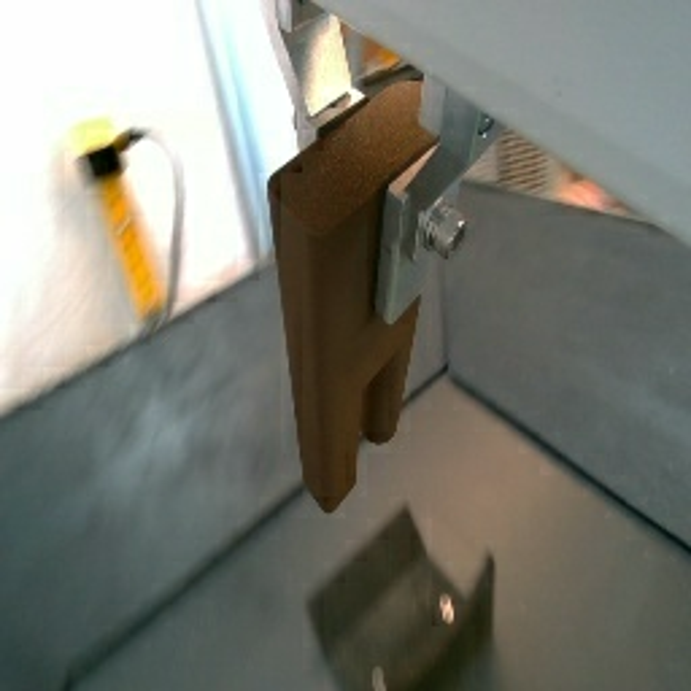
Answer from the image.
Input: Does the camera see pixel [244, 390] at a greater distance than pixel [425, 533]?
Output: yep
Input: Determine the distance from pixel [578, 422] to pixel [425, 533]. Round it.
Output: 19 cm
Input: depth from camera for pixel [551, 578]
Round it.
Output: 37 cm
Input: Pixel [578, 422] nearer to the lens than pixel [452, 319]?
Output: yep
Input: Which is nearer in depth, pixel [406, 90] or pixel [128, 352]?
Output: pixel [406, 90]
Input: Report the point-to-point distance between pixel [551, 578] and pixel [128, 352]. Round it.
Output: 47 cm
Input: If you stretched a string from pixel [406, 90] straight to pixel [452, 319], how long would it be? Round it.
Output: 47 cm
